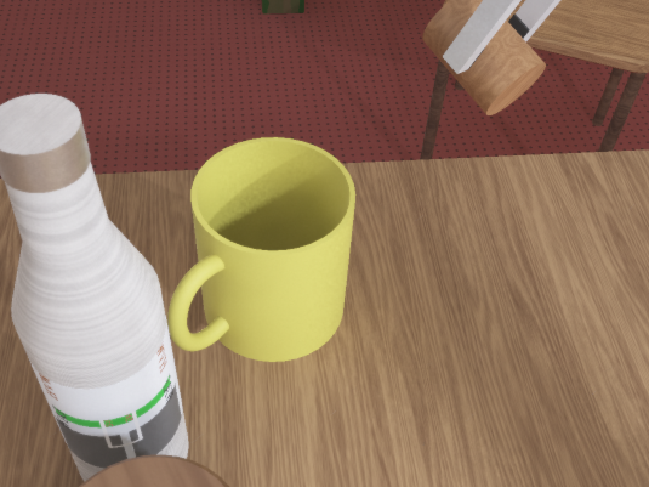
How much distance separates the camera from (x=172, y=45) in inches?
88.61

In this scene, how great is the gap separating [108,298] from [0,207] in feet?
0.933

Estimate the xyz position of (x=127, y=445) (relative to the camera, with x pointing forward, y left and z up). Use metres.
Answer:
(0.363, 0.091, -0.094)

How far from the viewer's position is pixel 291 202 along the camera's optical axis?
0.487 metres

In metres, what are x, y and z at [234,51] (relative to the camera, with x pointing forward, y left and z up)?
(2.245, 0.256, 0.546)

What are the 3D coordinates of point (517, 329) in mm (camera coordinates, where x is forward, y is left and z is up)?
(493, -121, -54)

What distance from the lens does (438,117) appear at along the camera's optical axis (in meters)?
1.793

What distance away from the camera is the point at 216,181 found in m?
0.450

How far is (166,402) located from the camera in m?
0.366

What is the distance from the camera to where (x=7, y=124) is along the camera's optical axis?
0.829 feet

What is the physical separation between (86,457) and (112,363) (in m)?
0.086

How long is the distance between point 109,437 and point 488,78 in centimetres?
33.1

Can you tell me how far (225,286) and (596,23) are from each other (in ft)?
4.580

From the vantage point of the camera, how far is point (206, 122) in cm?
204.1

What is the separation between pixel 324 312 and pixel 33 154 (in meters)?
0.236

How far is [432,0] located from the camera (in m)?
2.466

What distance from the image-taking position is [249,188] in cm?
47.4
